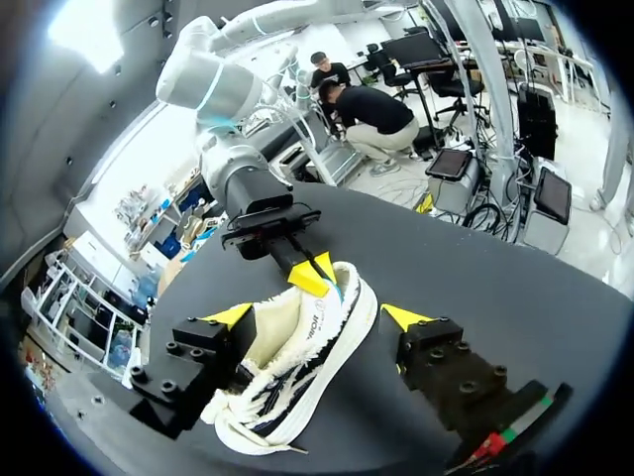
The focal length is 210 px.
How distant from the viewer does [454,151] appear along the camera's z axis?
35.53 inches

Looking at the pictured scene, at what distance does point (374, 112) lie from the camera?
1341mm

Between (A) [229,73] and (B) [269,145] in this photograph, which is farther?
(B) [269,145]

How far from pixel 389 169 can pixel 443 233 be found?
1644 millimetres

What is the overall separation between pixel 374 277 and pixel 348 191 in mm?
198

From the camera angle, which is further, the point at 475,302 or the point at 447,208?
the point at 447,208

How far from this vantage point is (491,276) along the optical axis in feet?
0.528

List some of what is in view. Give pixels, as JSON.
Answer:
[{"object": "shoe", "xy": [298, 368]}]

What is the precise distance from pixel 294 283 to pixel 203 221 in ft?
4.013

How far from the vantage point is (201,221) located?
3.816 feet

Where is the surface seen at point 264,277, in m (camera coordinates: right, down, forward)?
(-0.093, 0.075, 0.347)

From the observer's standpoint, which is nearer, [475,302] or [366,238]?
[475,302]

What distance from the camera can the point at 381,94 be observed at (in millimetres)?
1296

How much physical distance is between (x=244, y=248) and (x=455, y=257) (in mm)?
260

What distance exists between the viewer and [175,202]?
11.570 feet

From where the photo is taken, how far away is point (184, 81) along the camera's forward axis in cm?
18.0

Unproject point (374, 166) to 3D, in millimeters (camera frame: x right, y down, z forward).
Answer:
(523, -632, 1843)

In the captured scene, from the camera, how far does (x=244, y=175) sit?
0.816 ft
